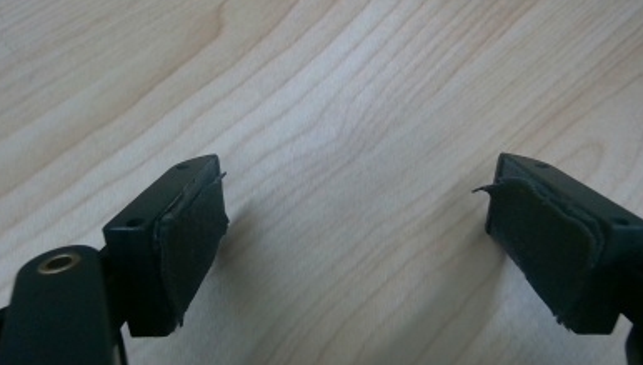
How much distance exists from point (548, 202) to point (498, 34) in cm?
8.6

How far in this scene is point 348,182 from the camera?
0.362ft

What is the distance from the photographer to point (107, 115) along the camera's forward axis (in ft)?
0.408

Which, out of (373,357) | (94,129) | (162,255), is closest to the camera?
(162,255)

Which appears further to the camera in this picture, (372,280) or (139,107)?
(139,107)

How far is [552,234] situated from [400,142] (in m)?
0.054

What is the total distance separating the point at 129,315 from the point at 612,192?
0.425 feet

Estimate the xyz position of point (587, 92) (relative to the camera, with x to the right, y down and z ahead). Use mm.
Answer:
(90, -30, 119)

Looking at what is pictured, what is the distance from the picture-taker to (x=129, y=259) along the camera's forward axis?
63 mm

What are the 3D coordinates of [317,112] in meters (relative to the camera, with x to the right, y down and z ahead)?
(-0.001, -0.023, 0.121)

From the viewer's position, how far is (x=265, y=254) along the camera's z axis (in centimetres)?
10.3

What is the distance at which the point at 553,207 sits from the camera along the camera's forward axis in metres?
0.070

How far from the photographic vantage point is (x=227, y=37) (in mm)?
136

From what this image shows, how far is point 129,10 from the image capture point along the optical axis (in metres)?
0.144

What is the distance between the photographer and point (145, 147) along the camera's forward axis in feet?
0.389

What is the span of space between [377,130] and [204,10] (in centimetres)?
8.5

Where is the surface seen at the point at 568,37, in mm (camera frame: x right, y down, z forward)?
(90, -53, 128)

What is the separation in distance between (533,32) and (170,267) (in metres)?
0.142

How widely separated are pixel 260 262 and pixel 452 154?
6.7 cm

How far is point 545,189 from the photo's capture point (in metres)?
0.073

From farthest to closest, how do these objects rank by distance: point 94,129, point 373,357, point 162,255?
point 94,129 > point 373,357 > point 162,255

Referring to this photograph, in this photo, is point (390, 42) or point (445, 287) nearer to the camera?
point (445, 287)

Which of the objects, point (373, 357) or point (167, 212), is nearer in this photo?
point (167, 212)
